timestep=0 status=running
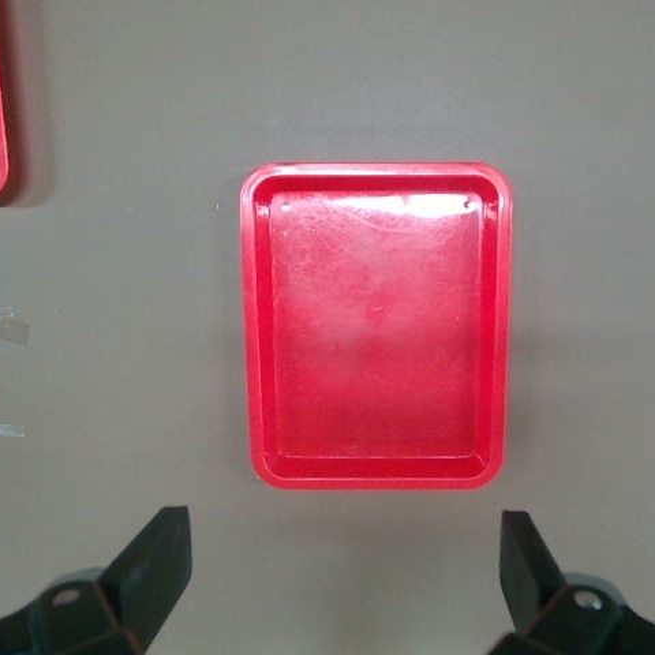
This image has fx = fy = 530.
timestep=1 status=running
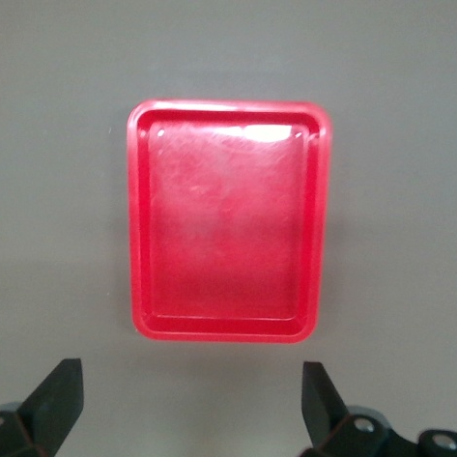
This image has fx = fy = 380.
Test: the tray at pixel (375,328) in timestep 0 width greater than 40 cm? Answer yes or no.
no
